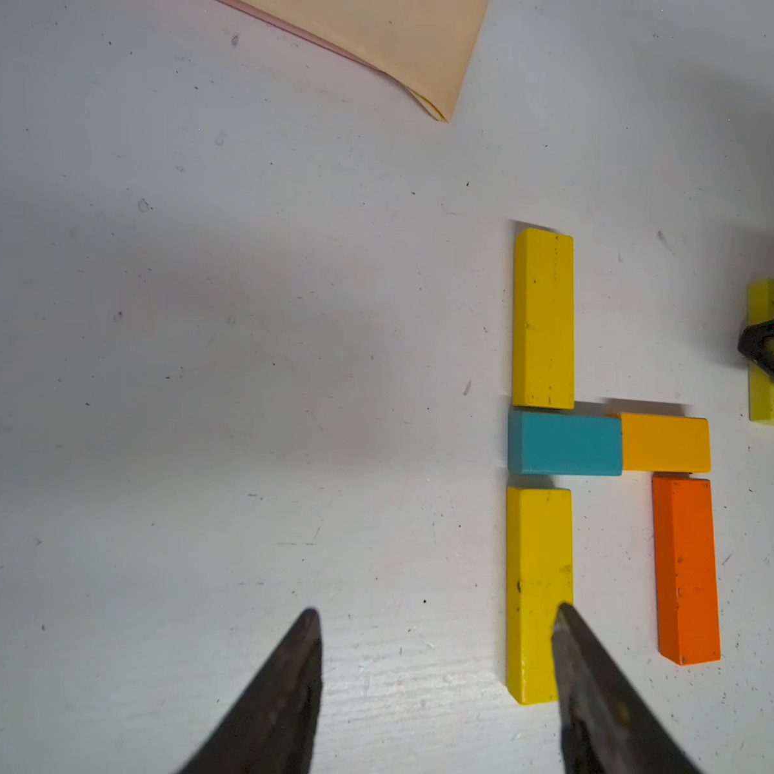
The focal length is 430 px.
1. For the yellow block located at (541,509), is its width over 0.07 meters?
No
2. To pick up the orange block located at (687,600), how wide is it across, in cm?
About 3.3 centimeters, judging by the image.
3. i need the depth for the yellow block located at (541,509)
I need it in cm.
That's 21.3 centimeters.
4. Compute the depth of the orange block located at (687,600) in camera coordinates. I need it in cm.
Somewhere near 23.2 centimeters.
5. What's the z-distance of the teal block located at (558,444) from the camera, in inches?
I'd say 8.7 inches.
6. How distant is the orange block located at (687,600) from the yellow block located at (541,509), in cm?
Roughly 9.9 centimeters in a straight line.
